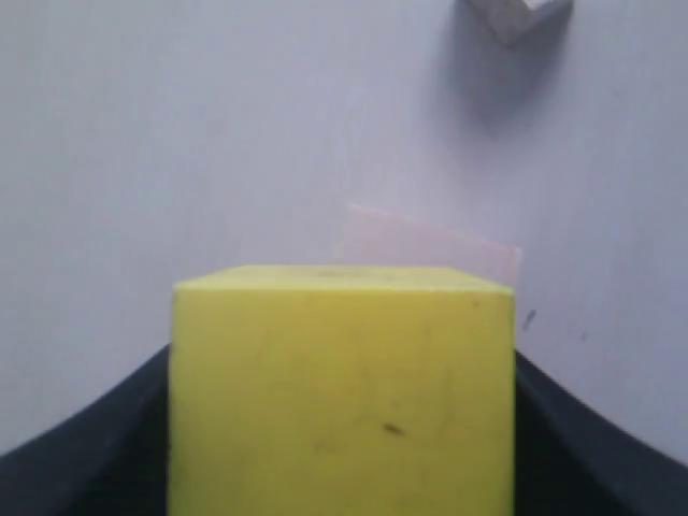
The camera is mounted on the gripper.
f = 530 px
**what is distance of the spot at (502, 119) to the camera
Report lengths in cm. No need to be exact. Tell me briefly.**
About 31 cm.

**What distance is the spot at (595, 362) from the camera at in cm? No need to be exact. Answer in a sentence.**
I'd say 30 cm.

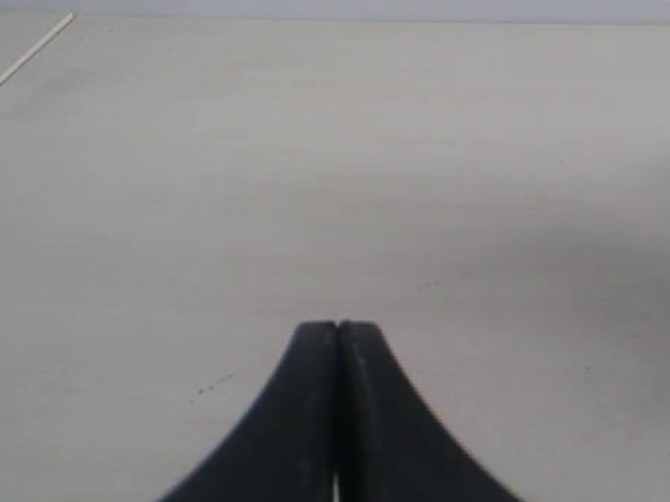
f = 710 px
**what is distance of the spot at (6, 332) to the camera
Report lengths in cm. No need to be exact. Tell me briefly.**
About 37 cm.

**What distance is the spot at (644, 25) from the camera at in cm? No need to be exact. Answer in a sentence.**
I'd say 62 cm.

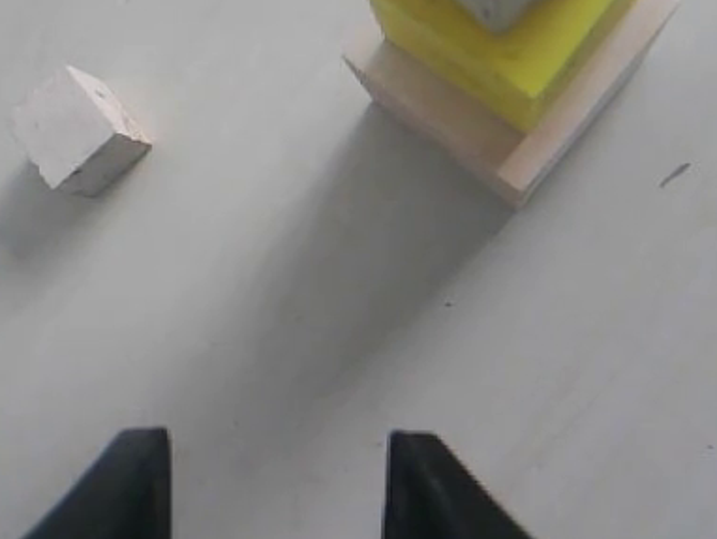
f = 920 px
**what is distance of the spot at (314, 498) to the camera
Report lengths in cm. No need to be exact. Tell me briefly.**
About 41 cm.

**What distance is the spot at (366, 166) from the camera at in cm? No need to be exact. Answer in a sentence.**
I'd say 40 cm.

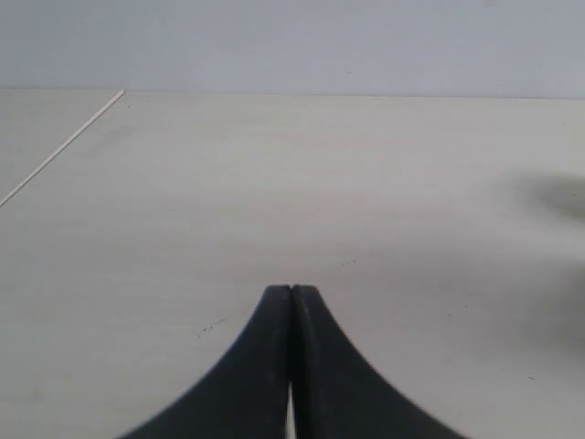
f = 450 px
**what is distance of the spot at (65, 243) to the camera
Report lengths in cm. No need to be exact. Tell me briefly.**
About 41 cm.

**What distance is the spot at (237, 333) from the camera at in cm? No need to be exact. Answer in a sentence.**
I'd say 33 cm.

